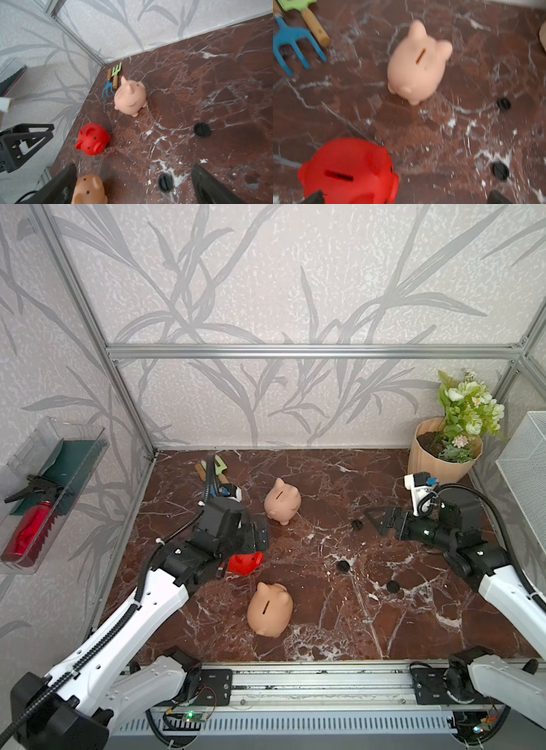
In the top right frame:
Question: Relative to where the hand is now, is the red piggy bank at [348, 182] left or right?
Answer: left

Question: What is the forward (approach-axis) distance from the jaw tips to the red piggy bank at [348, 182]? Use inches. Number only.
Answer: 2.5

